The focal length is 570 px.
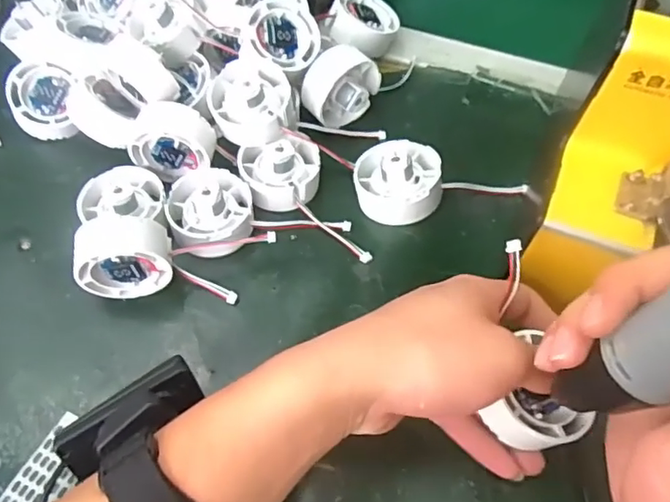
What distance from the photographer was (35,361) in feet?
1.033

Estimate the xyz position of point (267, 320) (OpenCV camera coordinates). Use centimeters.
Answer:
(-4.1, 4.1, 33.5)

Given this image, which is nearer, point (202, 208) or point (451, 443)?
point (451, 443)

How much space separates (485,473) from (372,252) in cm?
13.7

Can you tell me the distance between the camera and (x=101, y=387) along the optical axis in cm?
30.3

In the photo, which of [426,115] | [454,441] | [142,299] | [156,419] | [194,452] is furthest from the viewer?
[426,115]

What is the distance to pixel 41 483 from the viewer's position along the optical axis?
0.924ft

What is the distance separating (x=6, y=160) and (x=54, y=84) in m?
0.065

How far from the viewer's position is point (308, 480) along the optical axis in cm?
28.1

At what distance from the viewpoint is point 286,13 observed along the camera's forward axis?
15.65 inches

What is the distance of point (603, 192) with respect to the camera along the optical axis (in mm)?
296

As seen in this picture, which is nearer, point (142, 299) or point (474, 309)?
point (474, 309)

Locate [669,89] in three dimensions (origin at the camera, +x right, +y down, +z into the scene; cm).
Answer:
(14.8, -7.2, 27.0)

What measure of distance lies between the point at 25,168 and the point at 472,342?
0.323 m

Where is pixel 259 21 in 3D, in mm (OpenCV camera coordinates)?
(-53, -159, 387)

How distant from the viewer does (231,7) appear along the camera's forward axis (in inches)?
16.24

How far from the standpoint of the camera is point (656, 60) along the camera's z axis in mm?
263

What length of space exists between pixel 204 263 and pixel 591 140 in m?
0.227

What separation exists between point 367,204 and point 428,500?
177 millimetres

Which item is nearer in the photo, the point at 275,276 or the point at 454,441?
the point at 454,441

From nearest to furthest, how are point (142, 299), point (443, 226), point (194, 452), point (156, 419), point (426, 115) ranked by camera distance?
1. point (194, 452)
2. point (156, 419)
3. point (142, 299)
4. point (443, 226)
5. point (426, 115)

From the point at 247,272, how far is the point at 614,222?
0.201m

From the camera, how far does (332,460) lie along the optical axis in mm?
288
